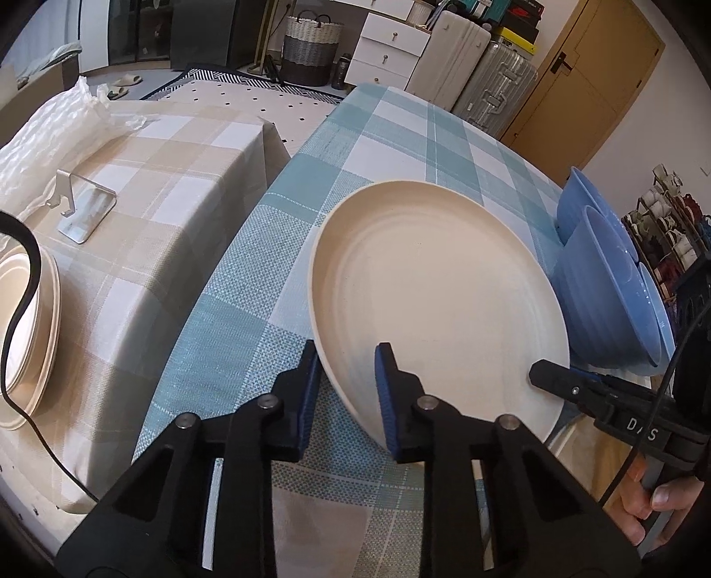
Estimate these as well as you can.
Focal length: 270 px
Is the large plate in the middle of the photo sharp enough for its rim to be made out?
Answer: Yes, the plate is clear enough that its rim is easy to make out.
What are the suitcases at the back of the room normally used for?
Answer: They are used to carry clothes and belongings when travelling.
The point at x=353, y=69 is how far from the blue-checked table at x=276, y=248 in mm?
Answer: 1882
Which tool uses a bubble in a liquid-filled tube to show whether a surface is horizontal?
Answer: A spirit level
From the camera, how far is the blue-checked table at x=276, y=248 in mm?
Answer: 180
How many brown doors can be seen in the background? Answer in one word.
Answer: One
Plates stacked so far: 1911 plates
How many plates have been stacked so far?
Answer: 1911 plates
